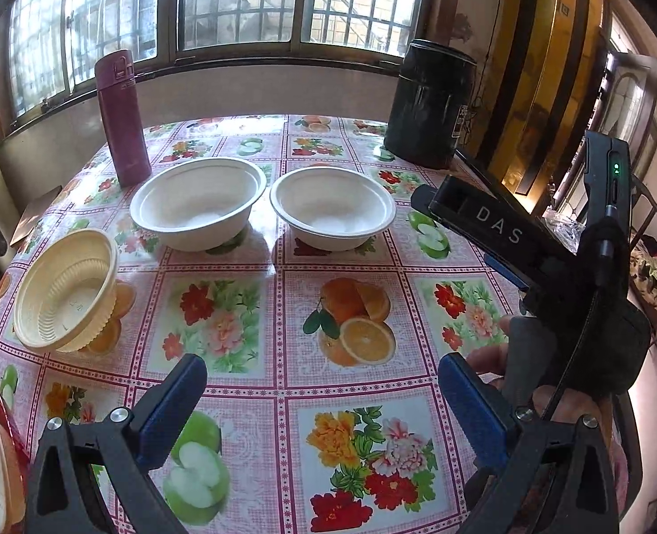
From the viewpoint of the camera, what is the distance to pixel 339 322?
23.3cm

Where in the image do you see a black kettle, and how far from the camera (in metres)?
(428, 103), 0.407 metres

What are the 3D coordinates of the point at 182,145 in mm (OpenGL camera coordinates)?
(-289, 246, -455)

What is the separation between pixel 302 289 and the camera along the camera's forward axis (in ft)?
0.829

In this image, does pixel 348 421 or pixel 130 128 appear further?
pixel 130 128

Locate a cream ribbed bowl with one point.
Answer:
[65, 290]

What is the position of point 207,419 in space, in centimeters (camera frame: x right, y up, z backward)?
(-8.6, -10.9, -16.1)

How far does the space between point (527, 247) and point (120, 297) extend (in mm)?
316

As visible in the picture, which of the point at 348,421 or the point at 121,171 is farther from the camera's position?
the point at 121,171

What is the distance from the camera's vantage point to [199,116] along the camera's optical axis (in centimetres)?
102.6

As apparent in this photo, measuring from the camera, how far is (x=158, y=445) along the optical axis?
0.196 ft

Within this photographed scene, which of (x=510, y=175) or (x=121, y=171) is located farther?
(x=510, y=175)

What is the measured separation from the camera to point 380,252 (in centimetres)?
30.0

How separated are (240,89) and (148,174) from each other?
87.4cm

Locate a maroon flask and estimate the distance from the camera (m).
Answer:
(122,119), 0.276 m

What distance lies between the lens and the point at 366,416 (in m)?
0.179

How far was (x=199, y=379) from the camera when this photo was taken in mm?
96

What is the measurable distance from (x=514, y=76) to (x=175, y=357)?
5.275 feet

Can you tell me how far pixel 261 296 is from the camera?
242 mm

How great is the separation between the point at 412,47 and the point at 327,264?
41.9 cm
